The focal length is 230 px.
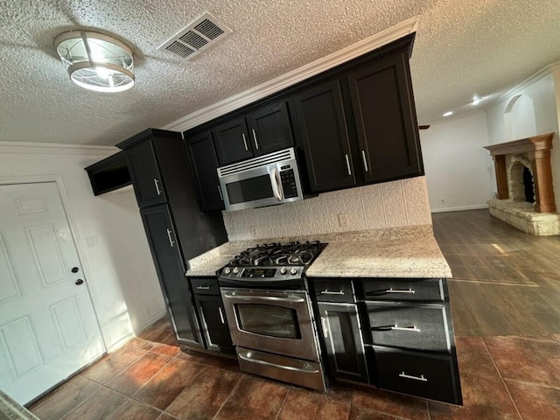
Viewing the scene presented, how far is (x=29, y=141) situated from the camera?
2.32m

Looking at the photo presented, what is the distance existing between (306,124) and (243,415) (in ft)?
7.07

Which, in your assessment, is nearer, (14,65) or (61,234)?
(14,65)

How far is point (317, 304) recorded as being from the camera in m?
1.60

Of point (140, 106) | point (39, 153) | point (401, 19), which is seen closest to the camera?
point (401, 19)

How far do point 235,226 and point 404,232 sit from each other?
5.60 feet

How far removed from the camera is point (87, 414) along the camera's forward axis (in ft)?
6.28

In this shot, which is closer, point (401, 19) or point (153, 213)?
point (401, 19)

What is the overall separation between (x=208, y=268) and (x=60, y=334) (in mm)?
1794

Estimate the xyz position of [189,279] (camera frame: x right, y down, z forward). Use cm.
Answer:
(-86, 66, 221)

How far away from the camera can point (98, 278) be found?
9.05 ft

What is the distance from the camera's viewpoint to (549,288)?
93.7 inches

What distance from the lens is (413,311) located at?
135 cm

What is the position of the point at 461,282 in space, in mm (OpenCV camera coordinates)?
(2182, 868, 2781)

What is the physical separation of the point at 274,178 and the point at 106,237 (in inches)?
97.0

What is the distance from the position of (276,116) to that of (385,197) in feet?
3.68

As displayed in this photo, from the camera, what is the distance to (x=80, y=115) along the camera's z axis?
79.1 inches

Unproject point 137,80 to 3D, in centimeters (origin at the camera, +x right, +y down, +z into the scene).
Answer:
(-102, -93, 166)

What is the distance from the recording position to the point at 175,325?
243 cm

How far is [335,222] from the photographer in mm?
2158

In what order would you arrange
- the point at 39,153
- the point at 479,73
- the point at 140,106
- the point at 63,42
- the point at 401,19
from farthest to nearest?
the point at 479,73, the point at 39,153, the point at 140,106, the point at 401,19, the point at 63,42

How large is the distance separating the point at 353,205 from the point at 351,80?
985 mm
